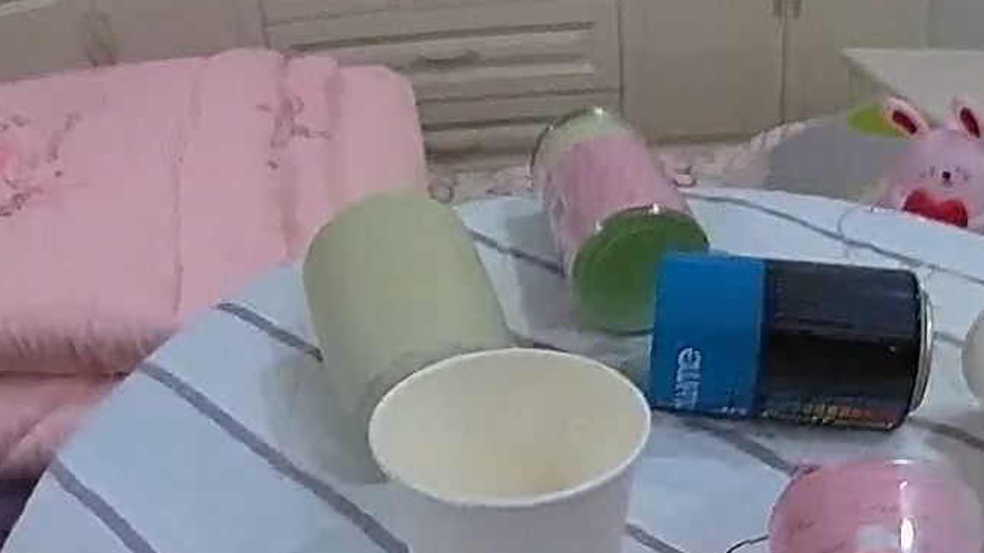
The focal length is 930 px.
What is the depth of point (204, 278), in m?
0.909
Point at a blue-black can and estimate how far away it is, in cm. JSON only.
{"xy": [787, 342], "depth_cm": 33.1}
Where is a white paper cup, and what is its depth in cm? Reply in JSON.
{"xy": [519, 516], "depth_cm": 21.4}
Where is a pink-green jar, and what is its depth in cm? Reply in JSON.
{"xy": [614, 207], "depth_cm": 40.4}
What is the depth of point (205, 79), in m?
1.456
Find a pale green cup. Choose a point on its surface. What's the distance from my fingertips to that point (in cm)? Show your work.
Where the fingertips would meet: at (439, 543), depth ≈ 13.1 cm
Pale green cup: at (403, 312), depth ≈ 34.3 cm
Forward = object depth - fingertip depth = 34.3 - 13.1 = 21.2 cm
Right of the fingertips ≈ -1.4 cm
Down from the fingertips ≈ -3.1 cm
Total distance = √(forward² + right² + down²) = √(21.2² + (-1.4)² + (-3.1)²) = 21.5 cm
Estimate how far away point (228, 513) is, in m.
0.338
